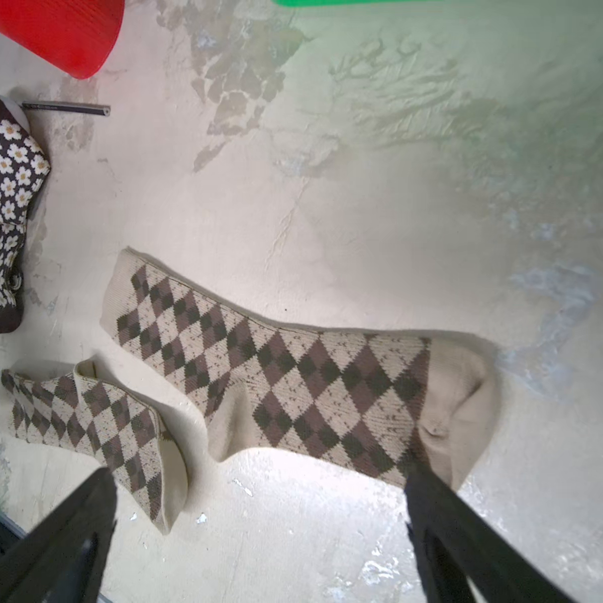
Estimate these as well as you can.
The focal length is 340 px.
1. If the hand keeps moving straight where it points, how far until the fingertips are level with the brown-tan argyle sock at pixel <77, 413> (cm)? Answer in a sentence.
Moving straight along its axis, the tool tip reaches the level of the brown-tan argyle sock at pixel <77, 413> after 19.3 centimeters.
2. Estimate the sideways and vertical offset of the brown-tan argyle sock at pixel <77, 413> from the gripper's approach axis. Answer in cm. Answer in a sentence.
The in-plane displacement from the gripper axis to the brown-tan argyle sock at pixel <77, 413> amounts to 18.6 centimeters to the left and 15.9 centimeters down.
